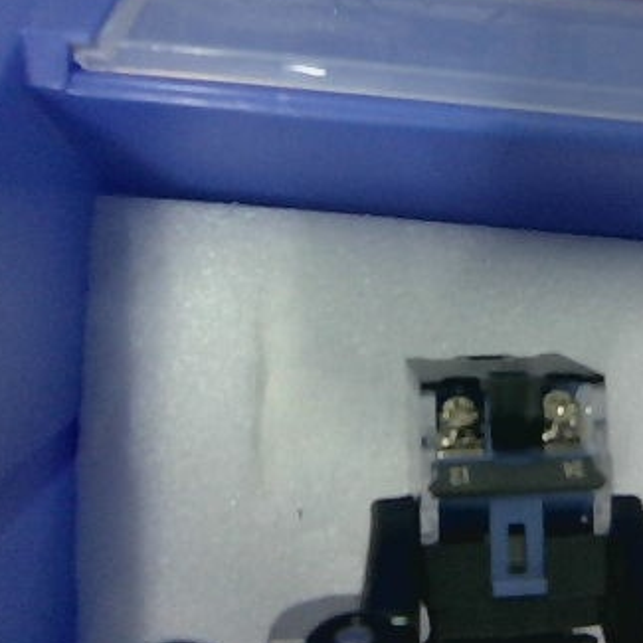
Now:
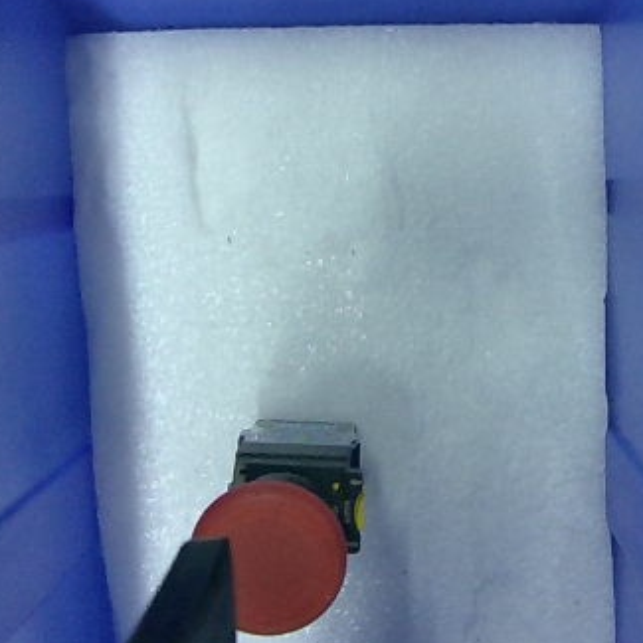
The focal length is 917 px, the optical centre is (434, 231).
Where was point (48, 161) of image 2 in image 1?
[52, 390]
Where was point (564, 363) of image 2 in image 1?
out of view
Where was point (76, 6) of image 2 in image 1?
[117, 163]
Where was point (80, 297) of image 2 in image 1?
[71, 566]
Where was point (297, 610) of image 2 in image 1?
out of view
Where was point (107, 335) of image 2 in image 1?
[107, 629]
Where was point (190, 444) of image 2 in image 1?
out of view
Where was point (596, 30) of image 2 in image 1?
out of view
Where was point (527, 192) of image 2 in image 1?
out of view
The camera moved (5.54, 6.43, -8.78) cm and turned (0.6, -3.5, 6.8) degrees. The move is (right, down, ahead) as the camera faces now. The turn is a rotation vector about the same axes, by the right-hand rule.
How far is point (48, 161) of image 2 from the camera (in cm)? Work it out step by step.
In image 1: (52, 390)
Lens distortion: small
Without the rotation = (52, 390) rotated by (-0.6, 3.5, -6.8) degrees = (137, 436)
Shift in y = 436 - 161 = 275 px
Pixels from centre = 436 - 231 = 205 px
Depth = (focal length × move down - pixels from centre × move ahead) / shift = (917 × 6.43 - 205 × (-8.78)) / 275 = (5896.31 - (-1799.9)) / 275 = 7696.21 / 275 = 28.0 cm
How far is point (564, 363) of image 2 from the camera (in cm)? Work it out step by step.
In image 1: out of view, so can't triangulate
Estimated depth ≈ 29.7 cm
